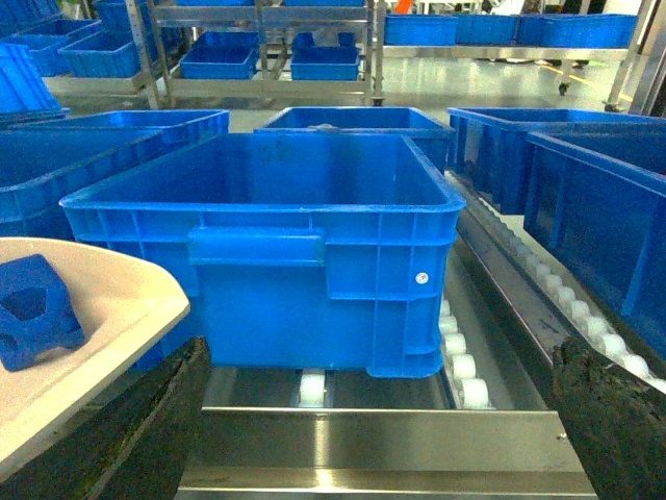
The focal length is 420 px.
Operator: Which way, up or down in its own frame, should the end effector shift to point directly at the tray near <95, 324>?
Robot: down
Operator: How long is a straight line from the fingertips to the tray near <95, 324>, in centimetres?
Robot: approx 29.9 cm
